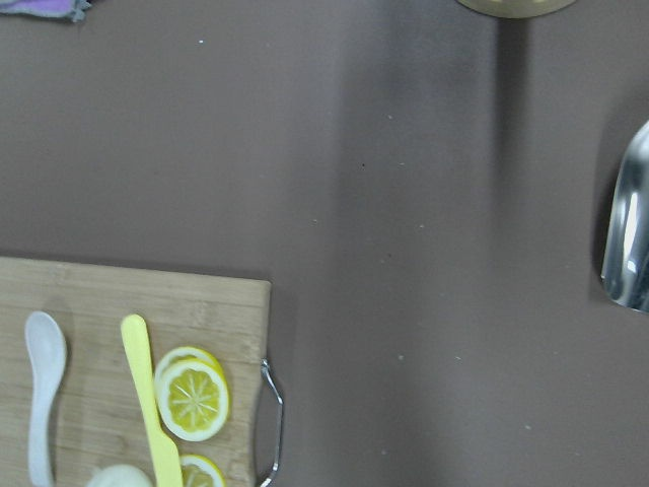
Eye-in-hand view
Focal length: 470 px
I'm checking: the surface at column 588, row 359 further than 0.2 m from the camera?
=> yes
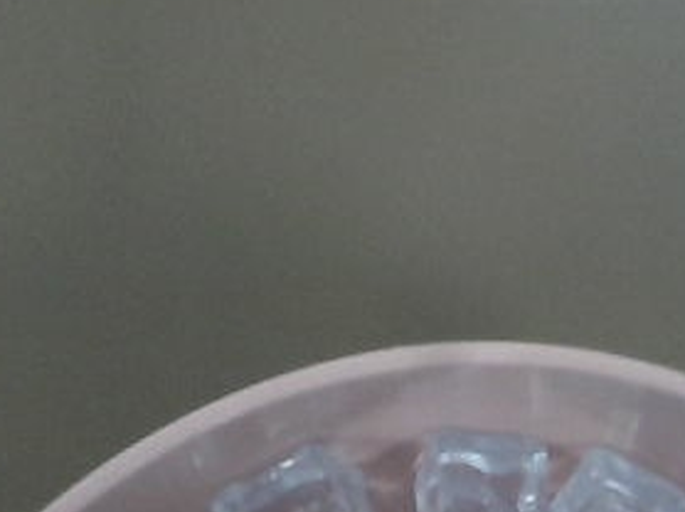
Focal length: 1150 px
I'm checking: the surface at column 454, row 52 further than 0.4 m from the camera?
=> no
